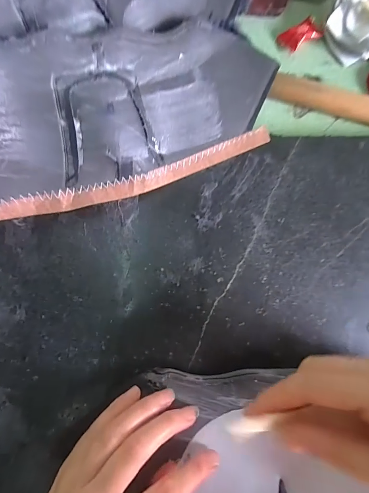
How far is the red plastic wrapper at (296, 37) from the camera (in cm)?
32.3
